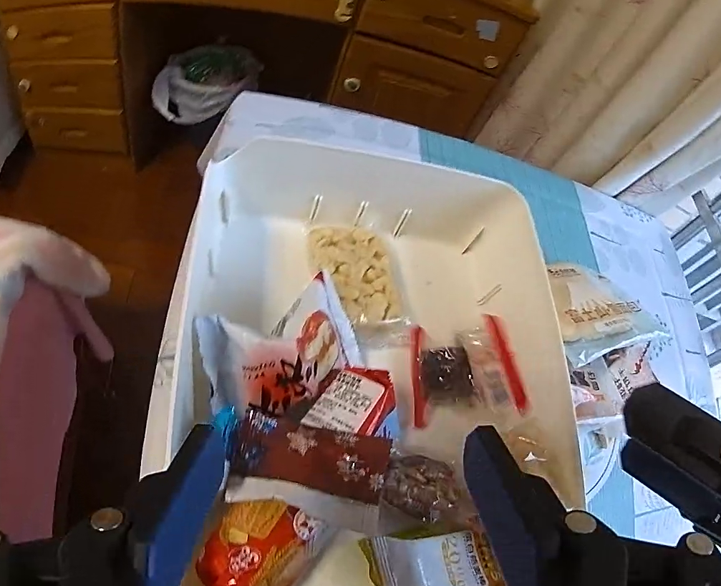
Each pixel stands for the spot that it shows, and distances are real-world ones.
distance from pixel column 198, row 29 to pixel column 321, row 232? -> That's roughly 1.102 meters.
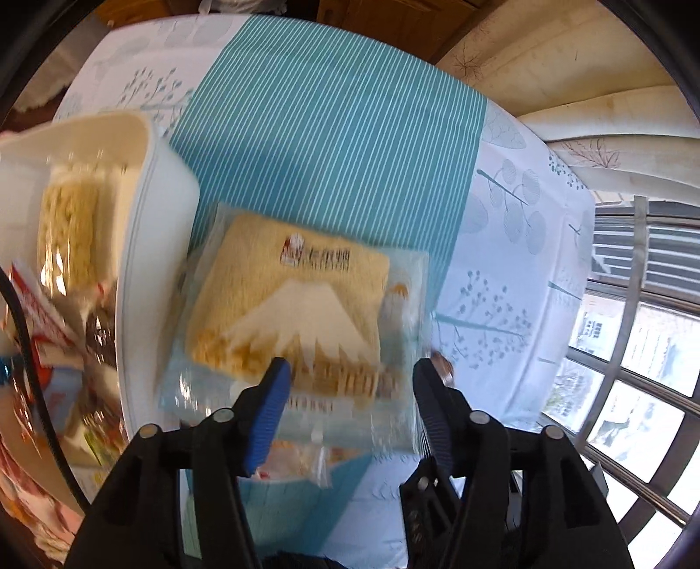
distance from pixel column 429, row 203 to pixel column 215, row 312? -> That's roughly 0.166 meters.
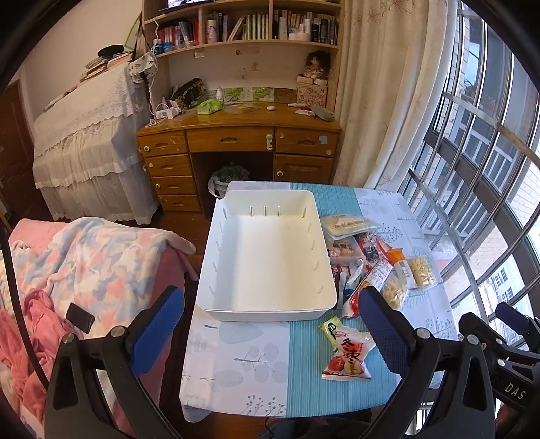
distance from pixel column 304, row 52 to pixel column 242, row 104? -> That's roughly 0.578 meters.
